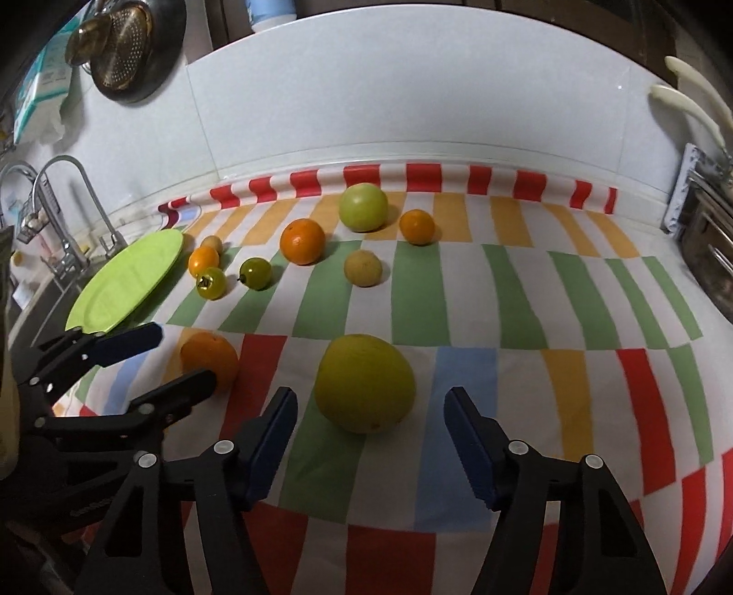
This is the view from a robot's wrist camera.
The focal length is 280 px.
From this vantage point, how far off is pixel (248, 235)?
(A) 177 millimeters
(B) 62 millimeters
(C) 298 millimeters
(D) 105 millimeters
(C)
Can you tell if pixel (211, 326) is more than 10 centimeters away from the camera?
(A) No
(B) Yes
(B)
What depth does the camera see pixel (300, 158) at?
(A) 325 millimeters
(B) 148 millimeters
(A)
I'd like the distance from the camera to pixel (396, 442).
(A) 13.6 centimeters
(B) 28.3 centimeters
(A)
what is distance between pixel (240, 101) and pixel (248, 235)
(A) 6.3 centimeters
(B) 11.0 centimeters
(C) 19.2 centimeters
(C)
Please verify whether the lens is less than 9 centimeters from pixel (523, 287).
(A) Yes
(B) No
(B)
